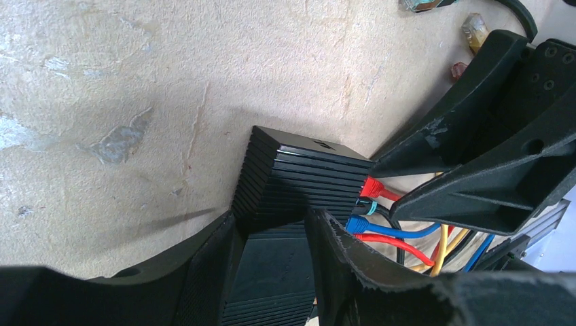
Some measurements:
From the fingertips, how far forward (along the gripper axis) is the red plug near (375, 189), in mm? No need to be exact. Format: JSON -> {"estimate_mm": 40}
How far left or right should I steer the arm to line up with the red plug near (375, 189), in mm? No need to be exact. Format: JSON Count left as positive. -> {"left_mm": -65}
